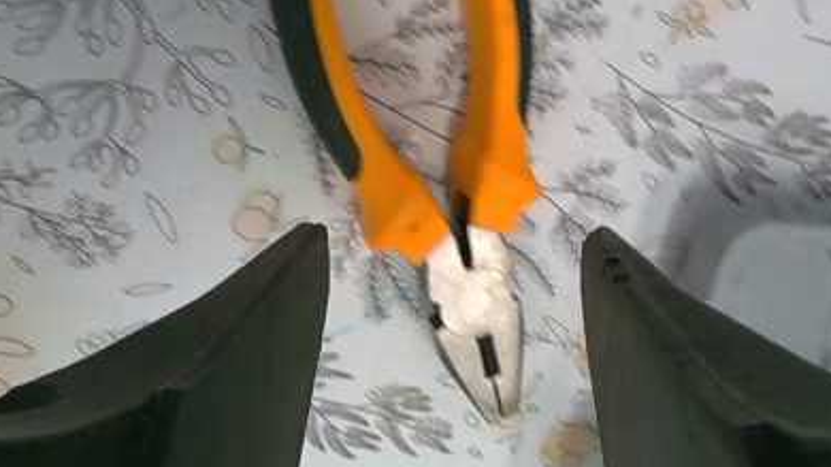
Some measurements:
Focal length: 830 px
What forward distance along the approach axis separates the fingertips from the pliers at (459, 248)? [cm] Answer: Roughly 3.4 centimetres.
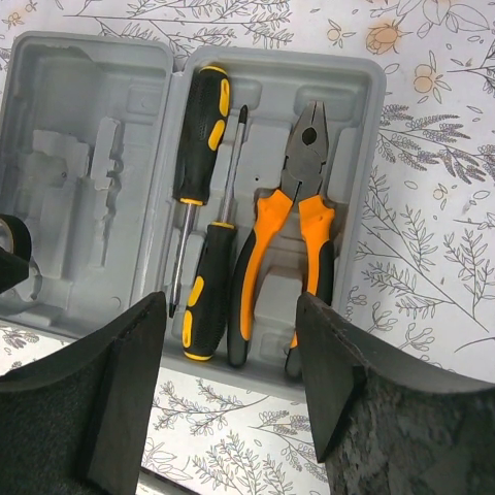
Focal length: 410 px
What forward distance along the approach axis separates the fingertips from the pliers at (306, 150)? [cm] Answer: Roughly 11.5 centimetres.
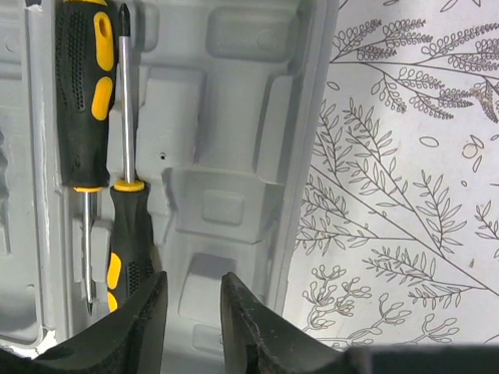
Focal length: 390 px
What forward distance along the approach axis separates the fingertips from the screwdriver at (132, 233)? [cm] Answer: Roughly 3.9 centimetres.
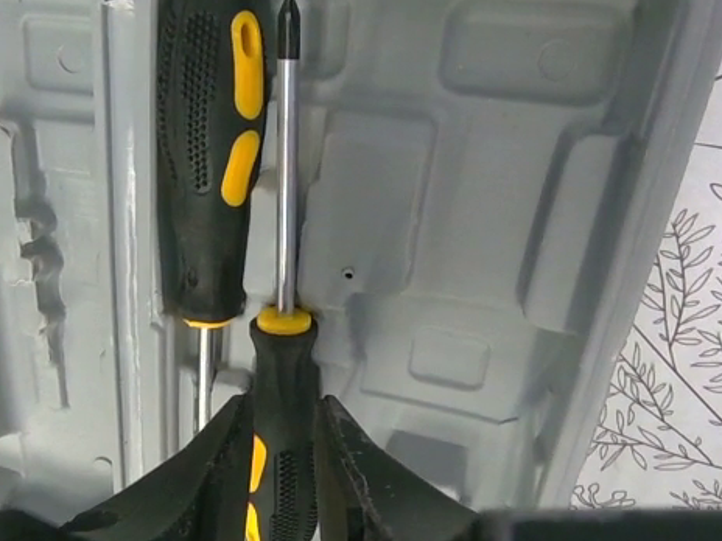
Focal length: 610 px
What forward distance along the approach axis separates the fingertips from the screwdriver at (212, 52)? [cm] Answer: Roughly 5.0 centimetres.
